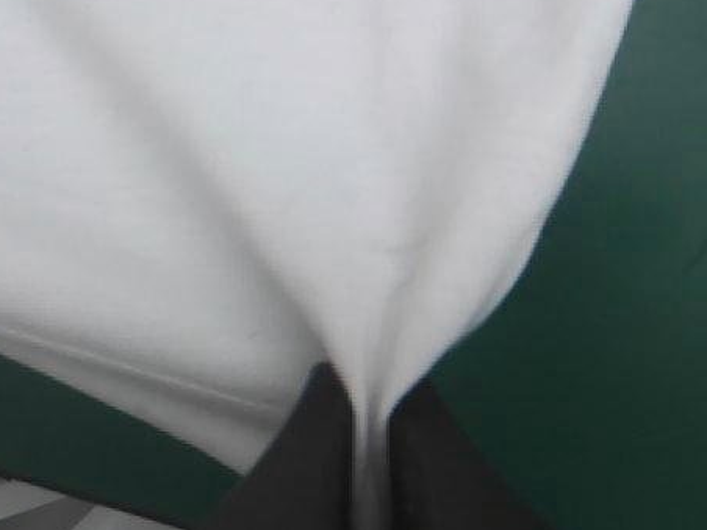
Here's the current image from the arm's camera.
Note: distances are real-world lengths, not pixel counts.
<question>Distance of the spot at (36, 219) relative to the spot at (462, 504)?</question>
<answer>5.6 in</answer>
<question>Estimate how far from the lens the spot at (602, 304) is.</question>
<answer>7.5 in</answer>
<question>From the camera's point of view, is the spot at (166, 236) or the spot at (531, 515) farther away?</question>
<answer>The spot at (166, 236)</answer>
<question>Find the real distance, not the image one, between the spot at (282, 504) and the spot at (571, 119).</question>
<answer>4.9 in</answer>
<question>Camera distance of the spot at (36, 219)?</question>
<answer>7.4 in</answer>
